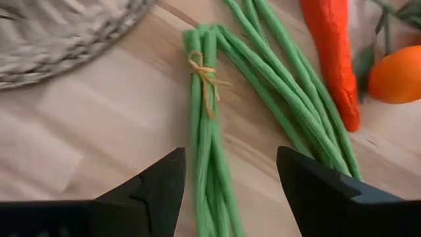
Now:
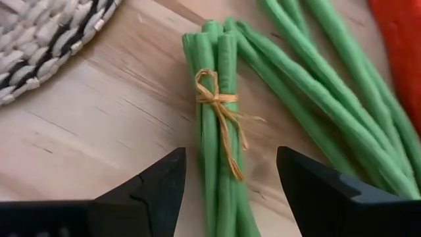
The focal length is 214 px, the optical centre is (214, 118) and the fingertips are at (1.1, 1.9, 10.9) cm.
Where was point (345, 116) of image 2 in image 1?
[283, 88]
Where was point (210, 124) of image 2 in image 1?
[196, 86]
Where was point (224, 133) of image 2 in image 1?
[205, 91]
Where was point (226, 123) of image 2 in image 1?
[207, 85]
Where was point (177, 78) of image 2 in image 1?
[177, 60]
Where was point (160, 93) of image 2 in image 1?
[166, 69]
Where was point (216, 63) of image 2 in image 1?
[202, 48]
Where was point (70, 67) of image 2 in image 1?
[109, 50]
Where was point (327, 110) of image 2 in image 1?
[273, 84]
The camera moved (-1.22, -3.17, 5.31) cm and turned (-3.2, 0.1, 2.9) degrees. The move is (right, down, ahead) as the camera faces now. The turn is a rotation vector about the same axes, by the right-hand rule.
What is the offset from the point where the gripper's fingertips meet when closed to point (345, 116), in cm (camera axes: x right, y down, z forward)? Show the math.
Same point in image 1: (283, 88)
Lens distortion: small
Corrected for the turn = (283, 88) rotated by (3.2, -0.1, -2.9) degrees = (281, 72)
Disparity in x = 281 - 345 = -64 px
Pixels from centre = 281 - 214 = 67 px
Depth = (focal length * move right - pixels from centre * move ahead) / disparity = (214 * (-1.22) - 67 * 5.31) / (-64) = (-261.08 - 355.77) / (-64) = -616.85 / (-64) = 9.6 cm
Right of the camera = (x - centre x) * depth / focal length = (345 - 214) * 9.6 / 214 = 5.9 cm
Down from the camera = (y - centre y) * depth / focal length = (116 - 118) * 9.6 / 214 = -0.1 cm
Offset = (right, down, depth) - fingertips = (5.9, -0.1, 9.6) - (1.1, 1.9, 10.9) = (4.8, -2.0, -1.3) cm
Between the fingers? no
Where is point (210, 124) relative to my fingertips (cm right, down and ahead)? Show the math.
Same point in image 1: (196, 86)
Lens distortion: small
Corrected for the turn = (196, 86) rotated by (3.2, -0.1, -2.9) degrees = (194, 75)
Disparity in y = 75 - 124 = -49 px
Pixels from centre = 75 - 118 = -43 px
Depth = (focal length * move down - pixels from centre * move ahead) / disparity = (214 * (-3.17) - (-43) * 5.31) / (-49) = (-678.38 - (-228.33)) / (-49) = -450.05 / (-49) = 9.2 cm
Right of the camera = (x - centre x) * depth / focal length = (210 - 214) * 9.2 / 214 = -0.2 cm
Down from the camera = (y - centre y) * depth / focal length = (124 - 118) * 9.2 / 214 = 0.3 cm
Offset = (right, down, depth) - fingertips = (-0.2, 0.3, 9.2) - (1.1, 1.9, 10.9) = (-1.3, -1.6, -1.7) cm
Between the fingers? no
